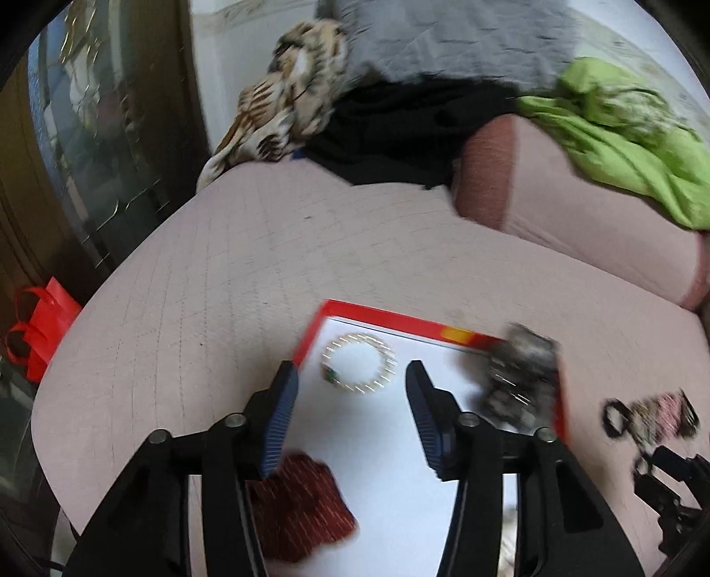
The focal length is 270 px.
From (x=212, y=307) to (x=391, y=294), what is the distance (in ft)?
0.715

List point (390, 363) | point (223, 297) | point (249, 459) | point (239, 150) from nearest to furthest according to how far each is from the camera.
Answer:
point (249, 459) → point (390, 363) → point (223, 297) → point (239, 150)

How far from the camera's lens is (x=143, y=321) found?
0.937ft

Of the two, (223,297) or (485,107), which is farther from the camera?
(485,107)

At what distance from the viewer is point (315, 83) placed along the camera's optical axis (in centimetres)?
44.0

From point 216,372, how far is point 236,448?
0.692ft

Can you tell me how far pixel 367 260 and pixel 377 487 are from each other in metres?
0.270

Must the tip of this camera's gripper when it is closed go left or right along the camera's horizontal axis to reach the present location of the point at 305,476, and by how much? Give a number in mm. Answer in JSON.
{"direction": "left", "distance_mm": 32}

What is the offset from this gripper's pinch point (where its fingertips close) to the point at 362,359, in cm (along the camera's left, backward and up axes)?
(-0.9, -12.4, -2.4)

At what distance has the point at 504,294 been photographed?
1.070ft

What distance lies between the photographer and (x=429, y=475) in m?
0.179

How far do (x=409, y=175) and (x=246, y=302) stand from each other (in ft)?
1.276

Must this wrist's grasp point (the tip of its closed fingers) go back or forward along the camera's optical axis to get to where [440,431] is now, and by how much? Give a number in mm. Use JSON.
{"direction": "back", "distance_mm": 60}

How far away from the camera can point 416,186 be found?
49.6 cm

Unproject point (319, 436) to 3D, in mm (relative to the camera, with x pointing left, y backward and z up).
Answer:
(28, -203, -114)

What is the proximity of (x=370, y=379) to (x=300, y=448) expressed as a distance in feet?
0.290

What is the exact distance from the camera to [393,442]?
20.0 centimetres

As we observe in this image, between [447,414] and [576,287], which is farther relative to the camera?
[576,287]

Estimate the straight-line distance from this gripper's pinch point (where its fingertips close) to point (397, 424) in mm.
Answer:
115

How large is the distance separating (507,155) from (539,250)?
7.17 inches

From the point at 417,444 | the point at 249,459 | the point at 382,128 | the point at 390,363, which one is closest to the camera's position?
the point at 249,459

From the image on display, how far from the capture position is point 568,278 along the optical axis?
35.2 cm

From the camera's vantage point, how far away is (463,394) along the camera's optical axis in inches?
9.03

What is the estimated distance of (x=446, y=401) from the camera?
0.086 meters

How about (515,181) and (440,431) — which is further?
(515,181)

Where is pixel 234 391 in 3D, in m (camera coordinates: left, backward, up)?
(0.114, -0.233, -0.090)

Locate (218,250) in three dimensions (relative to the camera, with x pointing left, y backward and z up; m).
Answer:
(0.204, -0.376, 0.070)
